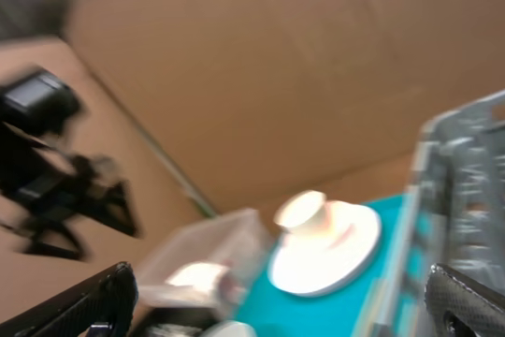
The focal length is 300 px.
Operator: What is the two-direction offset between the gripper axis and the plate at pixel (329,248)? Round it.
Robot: 3 inches right, 8 inches down
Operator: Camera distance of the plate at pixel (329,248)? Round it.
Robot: 17 inches
